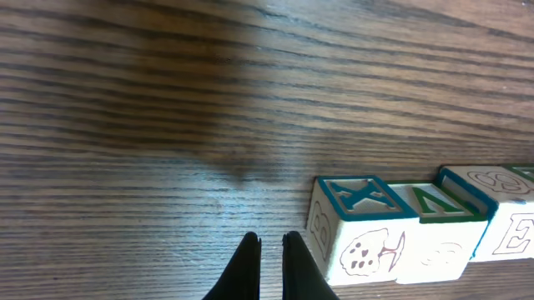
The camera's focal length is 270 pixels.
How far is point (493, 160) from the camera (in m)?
0.13
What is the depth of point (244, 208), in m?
0.12
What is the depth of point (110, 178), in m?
0.10
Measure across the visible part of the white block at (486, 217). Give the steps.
Physical size ≈ 4.2 cm
Edges: (486, 166), (486, 260)
Size in pixels = 260 − 166 = 94 px
